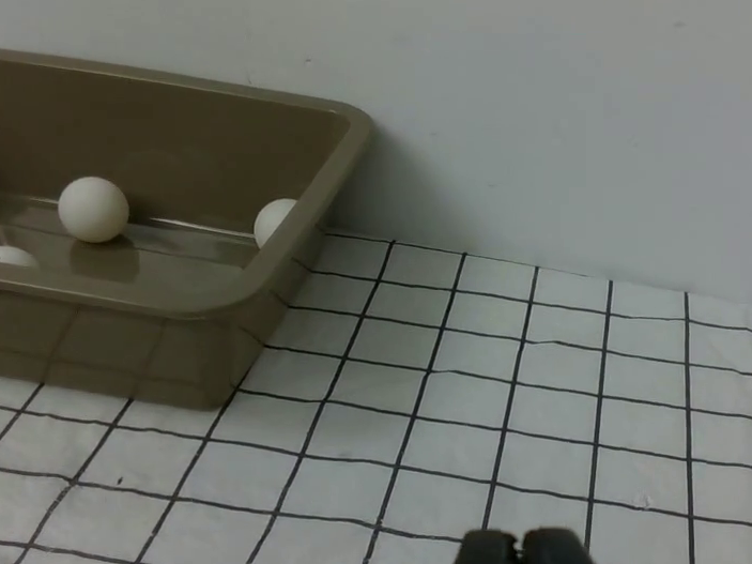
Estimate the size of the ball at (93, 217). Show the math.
Physical span ≈ 3.9 cm
Opposite edges: (93, 177), (93, 242)
Span in pixels = 242 - 177 = 65 px
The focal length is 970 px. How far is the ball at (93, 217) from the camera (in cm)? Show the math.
Distance = focal length · physical span / span in pixels = 970 · 3.9 / 65 = 58.2 cm
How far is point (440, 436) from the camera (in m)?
0.496
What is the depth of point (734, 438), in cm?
51.3
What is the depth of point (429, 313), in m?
0.581
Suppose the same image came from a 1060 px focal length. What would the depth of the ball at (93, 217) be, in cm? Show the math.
Distance = focal length · physical span / span in pixels = 1060 · 3.9 / 65 = 63.6 cm
